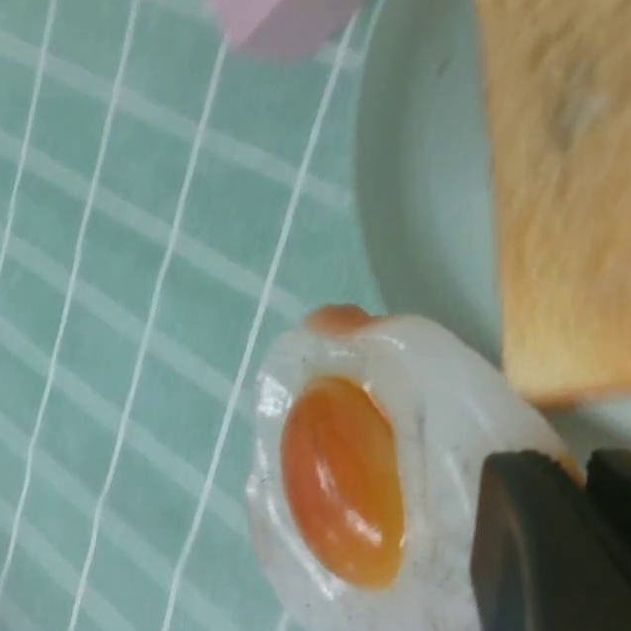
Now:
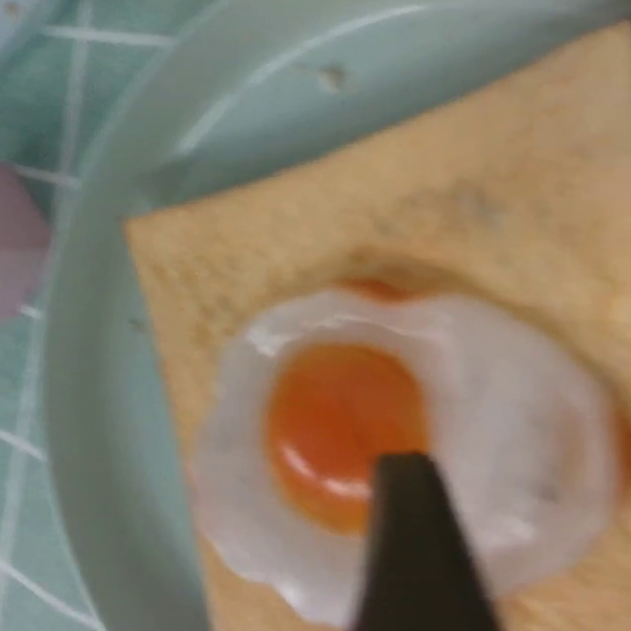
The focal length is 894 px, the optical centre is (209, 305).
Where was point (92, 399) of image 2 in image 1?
[394, 127]
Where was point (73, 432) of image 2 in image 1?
[374, 153]
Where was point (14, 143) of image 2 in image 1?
out of view
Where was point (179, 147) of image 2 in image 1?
out of view
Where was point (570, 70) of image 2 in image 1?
out of view
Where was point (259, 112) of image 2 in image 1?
out of view
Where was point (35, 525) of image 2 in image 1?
[305, 248]
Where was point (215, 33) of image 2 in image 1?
out of view
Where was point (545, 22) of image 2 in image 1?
out of view
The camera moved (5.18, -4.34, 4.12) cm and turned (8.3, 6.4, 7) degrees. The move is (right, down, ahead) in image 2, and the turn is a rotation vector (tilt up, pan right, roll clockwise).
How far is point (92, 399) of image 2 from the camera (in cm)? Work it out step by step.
Match in image 1: (394, 127)
Lens distortion: small
Without the rotation = (394, 127) rotated by (-8.3, -6.4, -7) degrees = (275, 246)
Parallax in x = 275 - 92 = 183 px
Pixels from centre = 275 - 209 = 66 px
Depth = (focal length * move right - pixels from centre * move ahead) / parallax = (894 * 5.18 - 66 * 4.12) / 183 = (4630.92 - 271.92) / 183 = 4359 / 183 = 23.8 cm
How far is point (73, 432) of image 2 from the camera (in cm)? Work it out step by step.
Match in image 1: (374, 153)
Lens distortion: small
Without the rotation = (374, 153) rotated by (-8.3, -6.4, -7) degrees = (259, 273)
Parallax in x = 259 - 73 = 186 px
Pixels from centre = 259 - 209 = 50 px
Depth = (focal length * move right - pixels from centre * move ahead) / parallax = (894 * 5.18 - 50 * 4.12) / 186 = (4630.92 - 206) / 186 = 4424.92 / 186 = 23.8 cm
